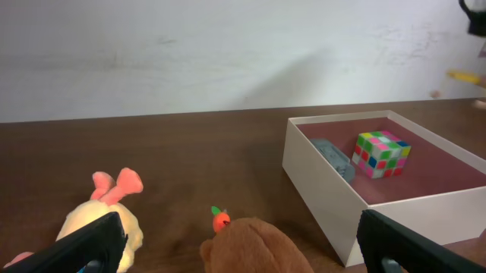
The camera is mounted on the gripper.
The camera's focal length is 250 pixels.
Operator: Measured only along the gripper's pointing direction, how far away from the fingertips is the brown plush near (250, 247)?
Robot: 6.1 cm
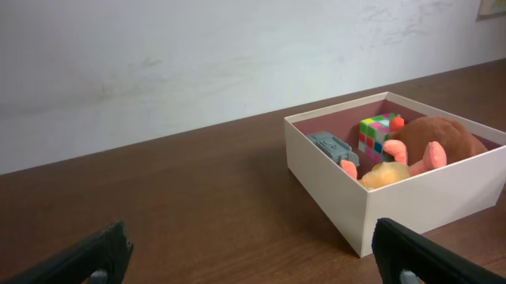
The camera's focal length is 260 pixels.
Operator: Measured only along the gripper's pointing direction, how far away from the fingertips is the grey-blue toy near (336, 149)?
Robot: 22.8 cm
